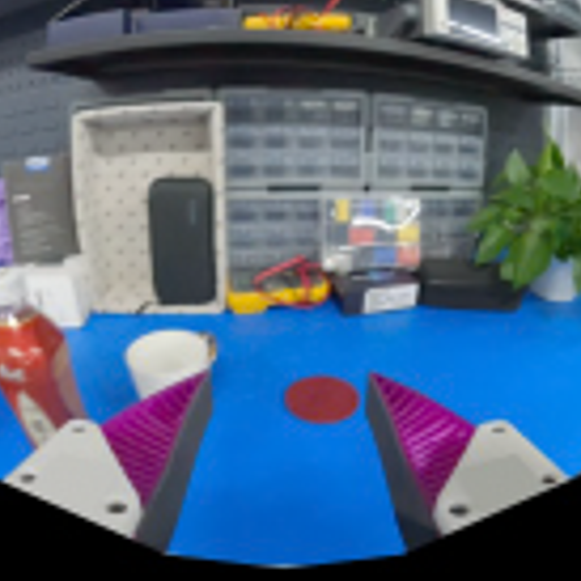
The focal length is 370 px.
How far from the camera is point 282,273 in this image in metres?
0.691

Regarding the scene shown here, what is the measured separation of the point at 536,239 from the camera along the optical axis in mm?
515

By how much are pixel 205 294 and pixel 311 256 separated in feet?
0.736

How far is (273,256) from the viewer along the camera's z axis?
2.364ft

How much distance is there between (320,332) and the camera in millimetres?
586

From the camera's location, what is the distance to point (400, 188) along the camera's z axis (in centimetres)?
69.8

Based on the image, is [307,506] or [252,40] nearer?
[307,506]

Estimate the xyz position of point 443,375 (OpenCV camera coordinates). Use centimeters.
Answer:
(20.7, 12.2, 47.0)

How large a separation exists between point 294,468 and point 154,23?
676 mm

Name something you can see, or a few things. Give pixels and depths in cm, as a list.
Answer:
- white cup (167, 362): 41.7 cm
- blue tabletop (447, 354): 51.5 cm
- white cabinet (116, 218): 61.9 cm
- green plant (578, 218): 51.5 cm
- red round coaster (324, 400): 43.4 cm
- red bottle (31, 379): 20.6 cm

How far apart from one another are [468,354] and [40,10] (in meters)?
1.166

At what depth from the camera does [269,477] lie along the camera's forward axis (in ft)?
1.074

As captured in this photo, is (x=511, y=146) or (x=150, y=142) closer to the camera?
(x=150, y=142)

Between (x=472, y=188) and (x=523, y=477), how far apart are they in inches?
30.83

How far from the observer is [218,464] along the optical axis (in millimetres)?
338

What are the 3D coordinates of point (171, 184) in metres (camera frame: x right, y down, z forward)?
(-0.186, -0.160, 0.538)

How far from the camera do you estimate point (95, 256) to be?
60.0 cm

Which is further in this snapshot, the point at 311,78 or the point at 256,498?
the point at 311,78
